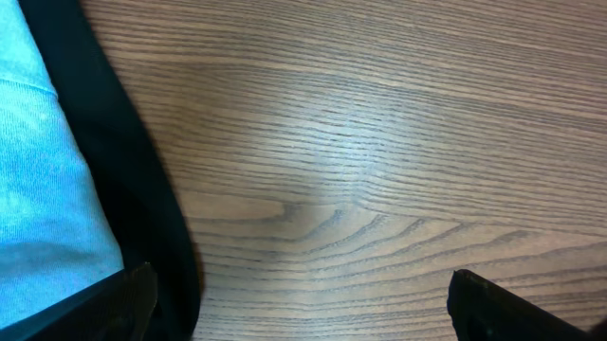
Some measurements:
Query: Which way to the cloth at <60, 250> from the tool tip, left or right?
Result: Left.
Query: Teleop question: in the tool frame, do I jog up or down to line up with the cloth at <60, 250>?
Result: Down.
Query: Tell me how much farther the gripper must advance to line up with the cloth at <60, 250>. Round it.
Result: Approx. 5 centimetres.
